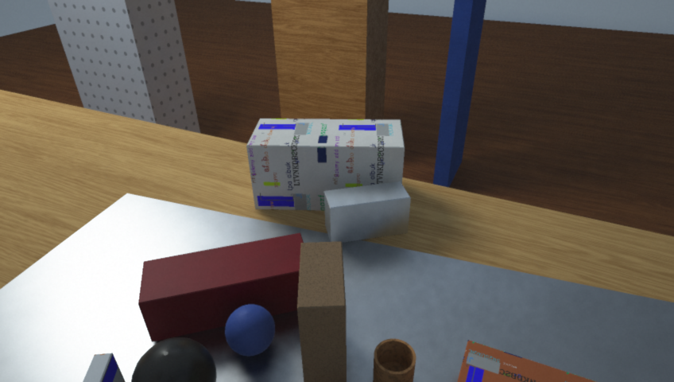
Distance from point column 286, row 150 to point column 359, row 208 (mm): 105 millimetres
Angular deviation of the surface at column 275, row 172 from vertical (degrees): 0°
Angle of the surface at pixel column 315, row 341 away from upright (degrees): 0°
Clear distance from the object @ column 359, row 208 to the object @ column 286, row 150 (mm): 8 millimetres
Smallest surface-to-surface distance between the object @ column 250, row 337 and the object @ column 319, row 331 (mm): 25 millimetres
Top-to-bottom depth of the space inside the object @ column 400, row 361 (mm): 25 millimetres
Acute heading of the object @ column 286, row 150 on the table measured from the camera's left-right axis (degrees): 3°
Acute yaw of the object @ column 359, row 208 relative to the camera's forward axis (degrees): 79°
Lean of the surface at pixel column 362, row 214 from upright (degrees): 0°
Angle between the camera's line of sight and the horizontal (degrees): 33°
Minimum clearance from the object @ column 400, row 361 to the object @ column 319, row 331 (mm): 21 millimetres
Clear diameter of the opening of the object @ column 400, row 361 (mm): 26 millimetres
